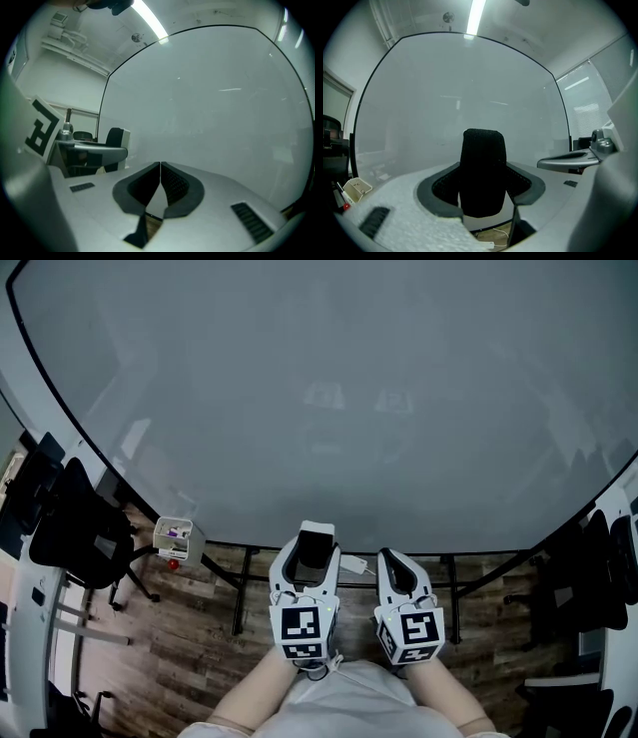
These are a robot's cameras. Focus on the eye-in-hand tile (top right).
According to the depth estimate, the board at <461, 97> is 19.2 cm from the camera.
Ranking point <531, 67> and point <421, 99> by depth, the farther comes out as point <531, 67>.
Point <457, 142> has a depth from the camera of 17.2 cm.
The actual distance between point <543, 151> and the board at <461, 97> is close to 35.9 cm.
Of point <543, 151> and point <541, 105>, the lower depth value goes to point <543, 151>.
